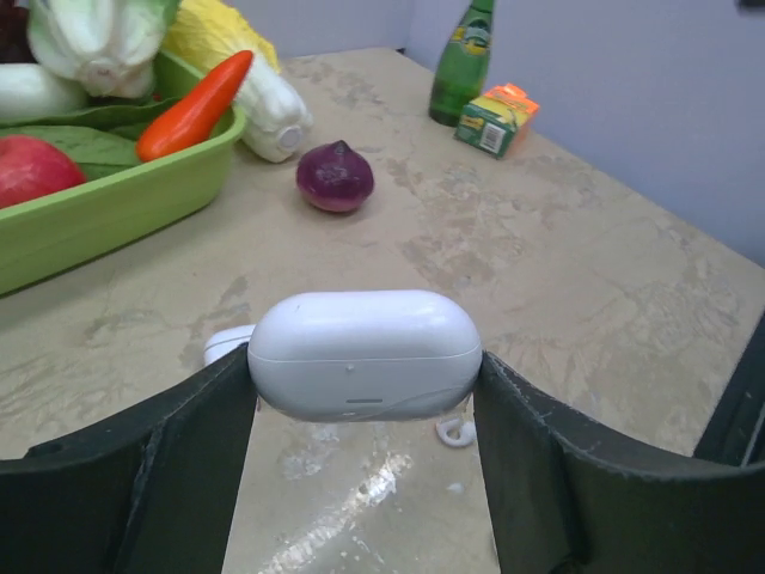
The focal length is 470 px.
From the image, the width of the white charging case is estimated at 0.035 metres.
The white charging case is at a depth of 0.124 metres.
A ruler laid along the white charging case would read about 0.064 metres.
